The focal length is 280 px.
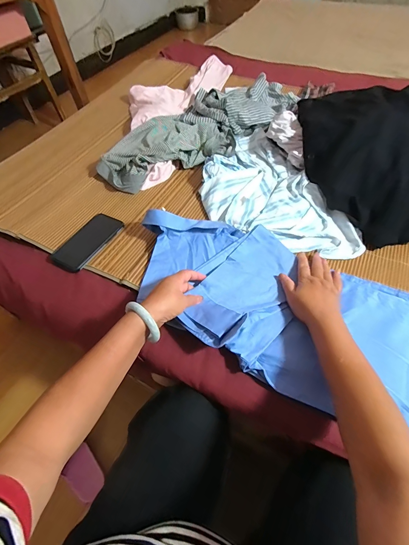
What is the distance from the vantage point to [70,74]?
1.351m

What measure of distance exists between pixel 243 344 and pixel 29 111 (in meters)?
2.009

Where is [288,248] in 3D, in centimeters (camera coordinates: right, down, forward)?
(17.9, -5.2, 59.8)

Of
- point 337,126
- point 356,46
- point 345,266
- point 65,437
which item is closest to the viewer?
point 65,437

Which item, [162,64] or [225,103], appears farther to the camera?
[162,64]

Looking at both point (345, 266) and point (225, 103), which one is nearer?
point (345, 266)

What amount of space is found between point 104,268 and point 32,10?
1327 millimetres

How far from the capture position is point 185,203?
0.693 meters

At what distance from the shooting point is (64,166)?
0.791m

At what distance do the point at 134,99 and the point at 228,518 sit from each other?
3.660 feet

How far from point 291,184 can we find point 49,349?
91.3cm

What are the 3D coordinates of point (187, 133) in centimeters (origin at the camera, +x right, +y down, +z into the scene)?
(-4.6, -38.4, 77.7)

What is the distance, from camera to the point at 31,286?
61.4 centimetres

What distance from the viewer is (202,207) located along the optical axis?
2.238ft

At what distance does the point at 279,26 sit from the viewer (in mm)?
1445

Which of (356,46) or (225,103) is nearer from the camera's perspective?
(225,103)

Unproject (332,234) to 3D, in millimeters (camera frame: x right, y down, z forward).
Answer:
(277, -83, 609)

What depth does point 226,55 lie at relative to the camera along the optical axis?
3.622 feet

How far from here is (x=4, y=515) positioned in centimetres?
25.2

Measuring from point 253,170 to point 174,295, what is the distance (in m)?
0.417

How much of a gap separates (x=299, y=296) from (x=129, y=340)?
28.7 centimetres

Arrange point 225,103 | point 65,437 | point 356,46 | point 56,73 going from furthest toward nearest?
point 56,73 → point 356,46 → point 225,103 → point 65,437

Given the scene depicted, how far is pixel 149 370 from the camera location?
60.9cm
